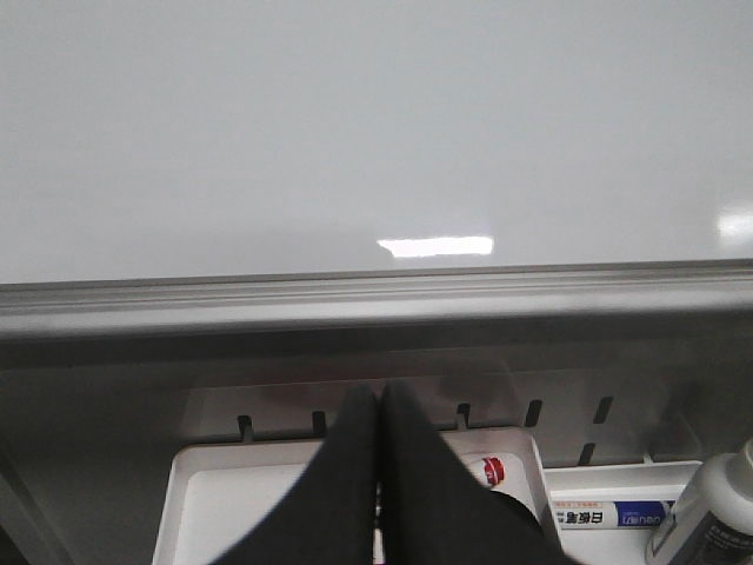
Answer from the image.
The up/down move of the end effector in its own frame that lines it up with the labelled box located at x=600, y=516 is 7.3 inches down.
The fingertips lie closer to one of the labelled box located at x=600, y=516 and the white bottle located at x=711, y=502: the white bottle.
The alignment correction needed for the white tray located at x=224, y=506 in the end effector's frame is 3.2 inches to the left and 6.1 inches down.
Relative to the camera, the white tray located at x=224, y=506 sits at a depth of 12.2 inches.
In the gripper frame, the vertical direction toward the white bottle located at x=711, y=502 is down.
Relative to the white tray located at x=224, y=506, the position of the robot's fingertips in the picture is higher.
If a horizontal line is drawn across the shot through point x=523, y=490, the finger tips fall above it.
